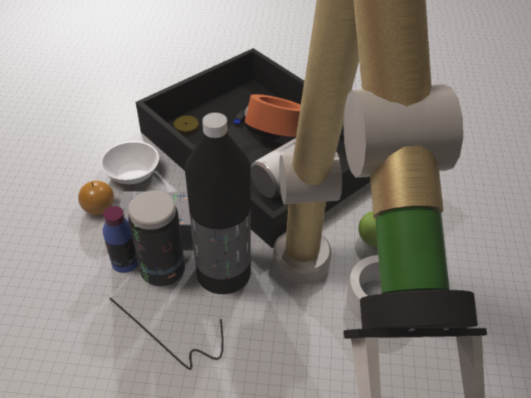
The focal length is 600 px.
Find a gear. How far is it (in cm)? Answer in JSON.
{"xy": [187, 125], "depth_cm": 119.7}
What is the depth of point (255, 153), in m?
1.159
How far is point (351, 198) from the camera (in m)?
1.082
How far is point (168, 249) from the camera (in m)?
0.879
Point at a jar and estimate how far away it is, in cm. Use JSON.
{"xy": [157, 237], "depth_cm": 85.1}
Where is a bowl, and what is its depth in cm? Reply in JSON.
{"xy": [129, 162], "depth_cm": 113.4}
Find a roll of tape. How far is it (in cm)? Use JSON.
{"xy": [273, 114], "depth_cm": 105.9}
